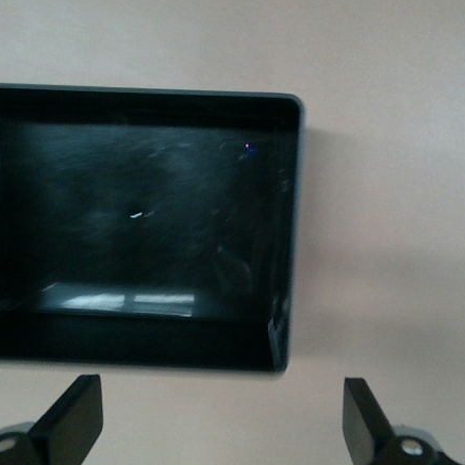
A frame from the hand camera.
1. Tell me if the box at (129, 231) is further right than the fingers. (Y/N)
N
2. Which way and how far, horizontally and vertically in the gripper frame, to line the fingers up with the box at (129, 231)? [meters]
Go 0.120m to the left and 0.034m up.
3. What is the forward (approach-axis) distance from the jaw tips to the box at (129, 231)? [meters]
Still 0.284m.
